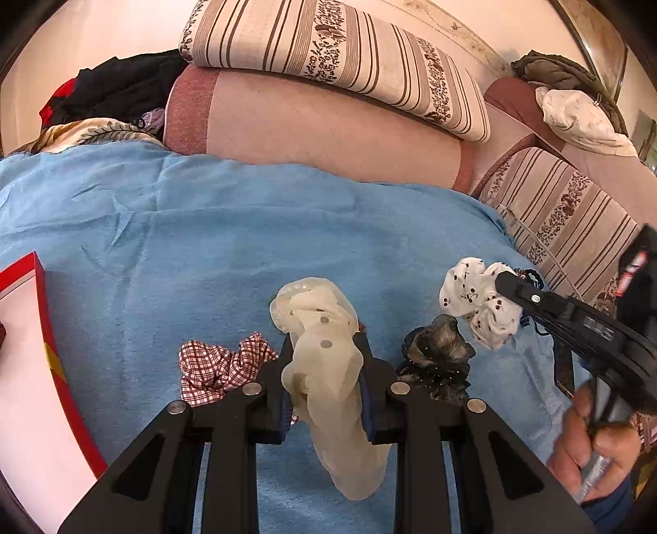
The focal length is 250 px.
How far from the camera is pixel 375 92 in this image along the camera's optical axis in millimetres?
380

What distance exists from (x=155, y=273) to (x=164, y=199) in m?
0.126

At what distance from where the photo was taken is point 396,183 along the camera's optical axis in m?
0.558

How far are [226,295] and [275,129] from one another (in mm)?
354

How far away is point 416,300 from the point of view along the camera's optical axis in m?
0.299

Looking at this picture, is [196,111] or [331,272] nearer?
[331,272]

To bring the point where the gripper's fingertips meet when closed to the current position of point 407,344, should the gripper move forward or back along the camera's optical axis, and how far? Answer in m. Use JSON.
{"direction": "forward", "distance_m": 0.073}

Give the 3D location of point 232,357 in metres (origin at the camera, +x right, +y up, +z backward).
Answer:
(-0.066, -0.057, -0.162)

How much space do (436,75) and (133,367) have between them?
0.729 metres

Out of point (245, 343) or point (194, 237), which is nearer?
point (245, 343)

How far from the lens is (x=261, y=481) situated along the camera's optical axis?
12.9 cm

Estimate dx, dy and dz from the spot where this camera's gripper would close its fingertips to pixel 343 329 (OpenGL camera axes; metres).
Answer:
(0.007, 0.013, 0.030)

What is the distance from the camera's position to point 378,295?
28.2cm

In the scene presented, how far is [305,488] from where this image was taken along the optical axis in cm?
13.3

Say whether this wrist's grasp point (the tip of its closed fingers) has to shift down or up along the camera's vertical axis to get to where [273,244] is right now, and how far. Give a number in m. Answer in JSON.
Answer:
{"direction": "up", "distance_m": 0.070}

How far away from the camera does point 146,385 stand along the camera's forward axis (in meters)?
0.142

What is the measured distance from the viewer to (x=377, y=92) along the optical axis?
38.2 cm

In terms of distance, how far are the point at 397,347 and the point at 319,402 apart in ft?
0.620

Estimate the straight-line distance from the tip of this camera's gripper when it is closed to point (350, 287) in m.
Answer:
0.150

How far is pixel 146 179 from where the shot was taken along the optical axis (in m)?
0.290

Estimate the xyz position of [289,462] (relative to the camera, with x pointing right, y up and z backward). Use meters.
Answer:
(-0.027, -0.136, -0.146)

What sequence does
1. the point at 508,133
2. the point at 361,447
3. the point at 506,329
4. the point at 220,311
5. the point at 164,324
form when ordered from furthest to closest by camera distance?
the point at 508,133
the point at 220,311
the point at 164,324
the point at 506,329
the point at 361,447

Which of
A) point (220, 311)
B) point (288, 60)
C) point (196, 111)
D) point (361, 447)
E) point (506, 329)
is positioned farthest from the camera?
point (196, 111)

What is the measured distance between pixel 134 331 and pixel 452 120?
2.170 ft

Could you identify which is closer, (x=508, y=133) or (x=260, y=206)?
(x=260, y=206)

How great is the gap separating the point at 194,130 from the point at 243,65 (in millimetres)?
151

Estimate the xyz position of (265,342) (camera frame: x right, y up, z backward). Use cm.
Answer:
(-4.7, -5.2, -18.7)
